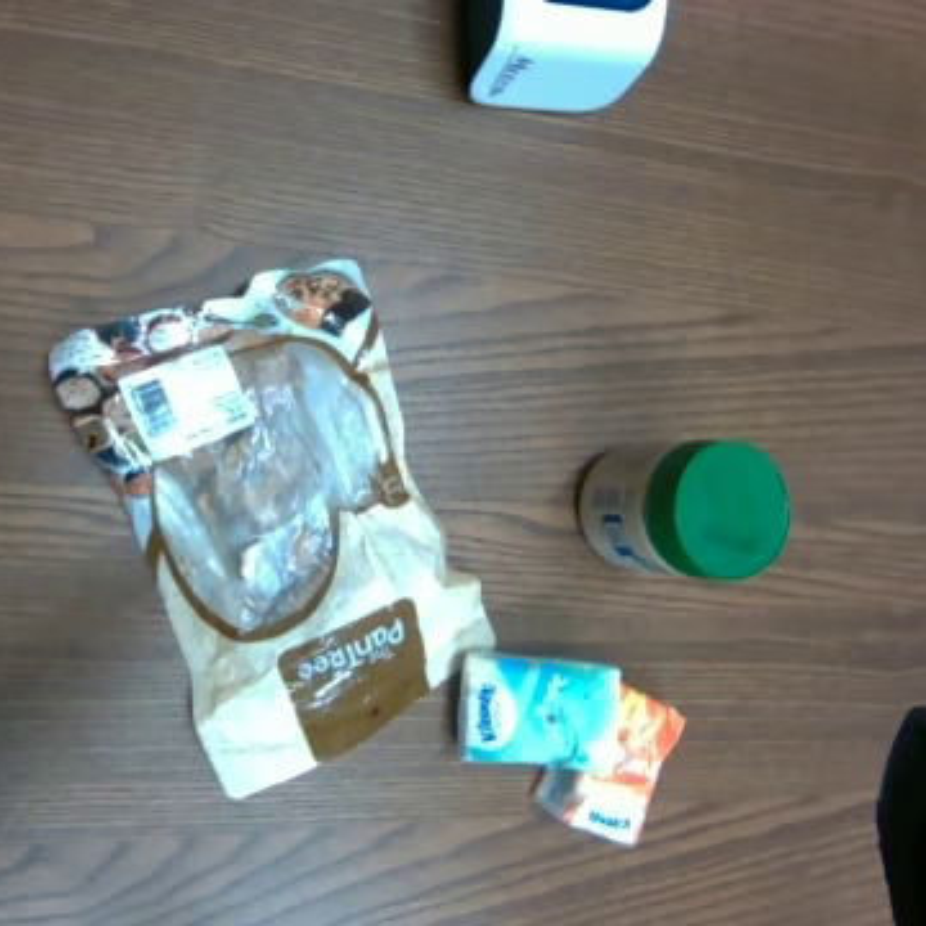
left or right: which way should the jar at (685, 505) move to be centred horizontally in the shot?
Left.

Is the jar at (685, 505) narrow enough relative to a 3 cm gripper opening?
No.

